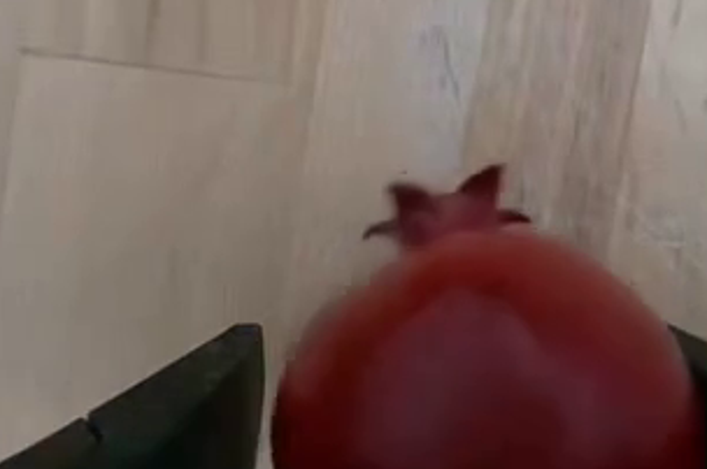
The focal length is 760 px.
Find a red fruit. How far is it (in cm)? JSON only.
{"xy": [487, 419], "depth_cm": 7.6}
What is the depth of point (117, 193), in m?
0.121
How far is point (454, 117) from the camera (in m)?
0.115
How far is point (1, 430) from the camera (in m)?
0.126
